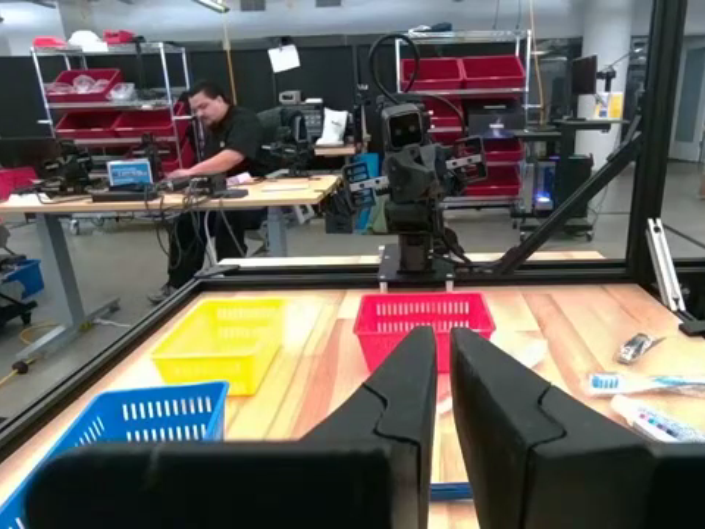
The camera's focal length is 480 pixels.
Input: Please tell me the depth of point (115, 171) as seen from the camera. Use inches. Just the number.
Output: 93.2
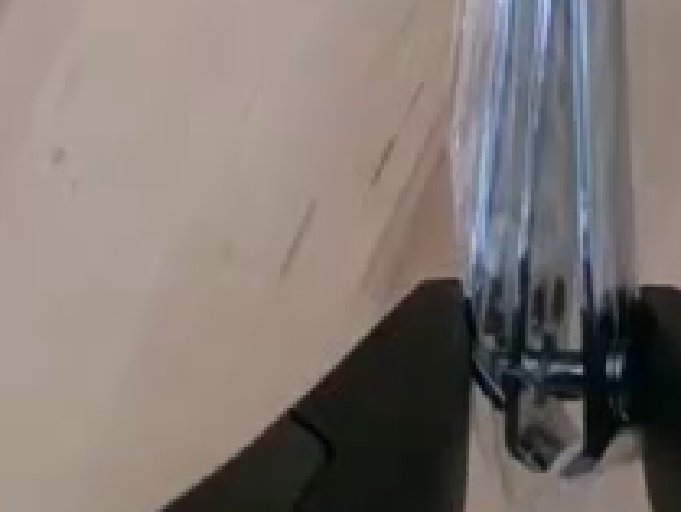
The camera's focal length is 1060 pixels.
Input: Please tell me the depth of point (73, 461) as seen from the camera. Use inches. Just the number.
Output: 8.4
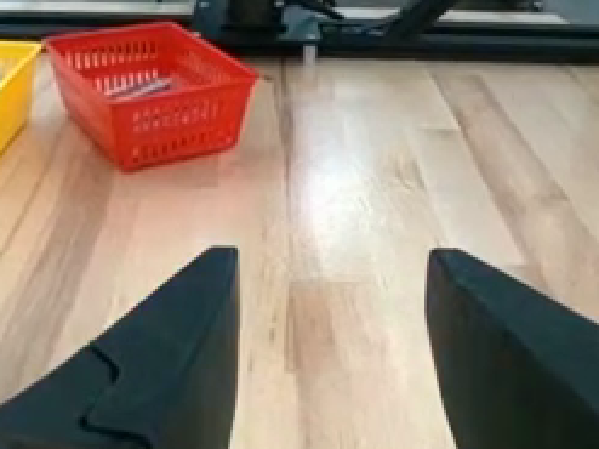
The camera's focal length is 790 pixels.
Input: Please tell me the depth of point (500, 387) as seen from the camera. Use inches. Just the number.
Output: 3.3
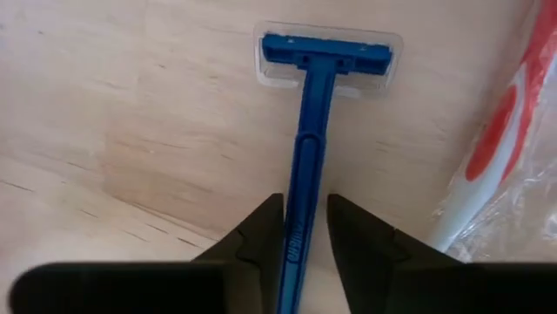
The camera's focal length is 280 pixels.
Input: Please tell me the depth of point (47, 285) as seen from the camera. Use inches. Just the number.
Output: 1.4
